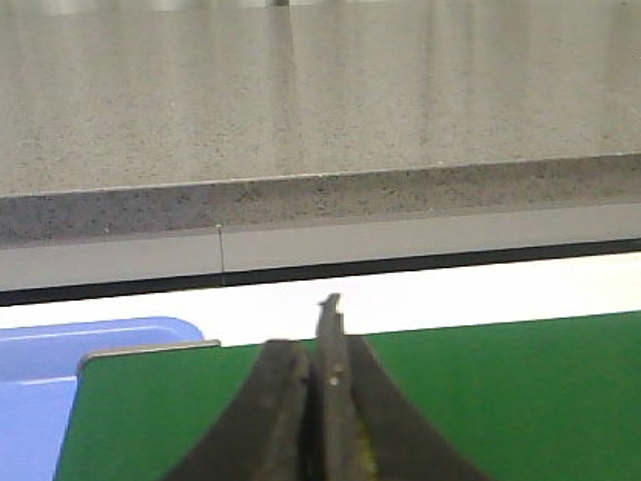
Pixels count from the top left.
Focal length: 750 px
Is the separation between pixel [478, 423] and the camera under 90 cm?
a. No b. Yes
b. Yes

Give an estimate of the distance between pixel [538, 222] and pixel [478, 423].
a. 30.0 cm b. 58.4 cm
a. 30.0 cm

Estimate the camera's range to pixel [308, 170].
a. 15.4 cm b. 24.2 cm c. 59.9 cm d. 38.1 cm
c. 59.9 cm

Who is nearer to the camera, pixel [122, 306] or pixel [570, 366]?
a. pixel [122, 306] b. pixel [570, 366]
b. pixel [570, 366]

